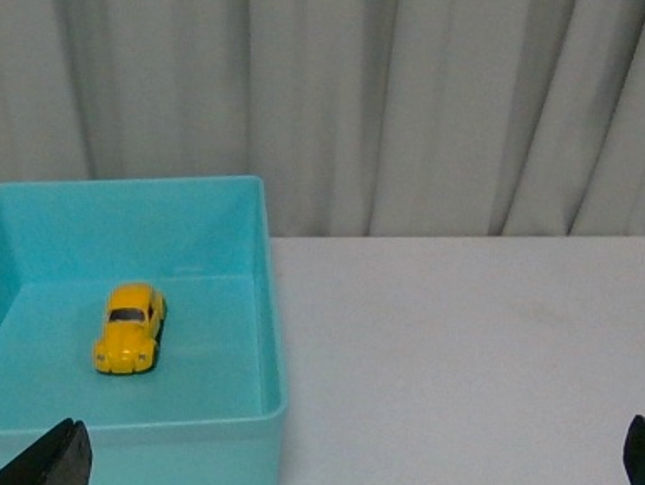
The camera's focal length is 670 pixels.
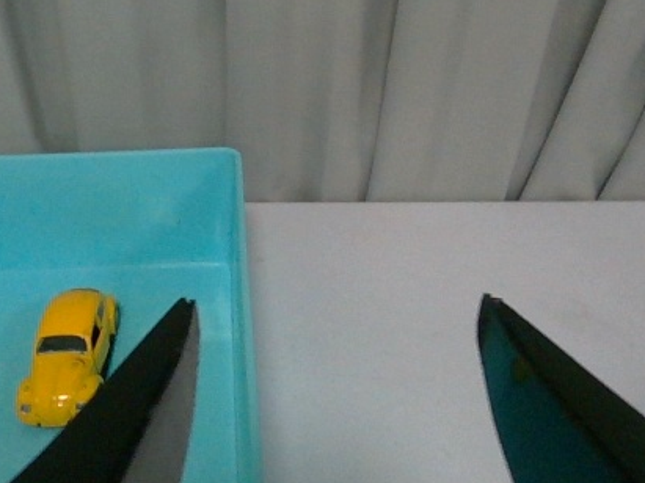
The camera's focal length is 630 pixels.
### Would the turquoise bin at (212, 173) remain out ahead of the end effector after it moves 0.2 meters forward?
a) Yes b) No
a)

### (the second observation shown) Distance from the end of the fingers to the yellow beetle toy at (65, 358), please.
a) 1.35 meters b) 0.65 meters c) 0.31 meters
c)

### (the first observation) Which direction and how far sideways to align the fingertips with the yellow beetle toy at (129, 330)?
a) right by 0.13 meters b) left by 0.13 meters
b)

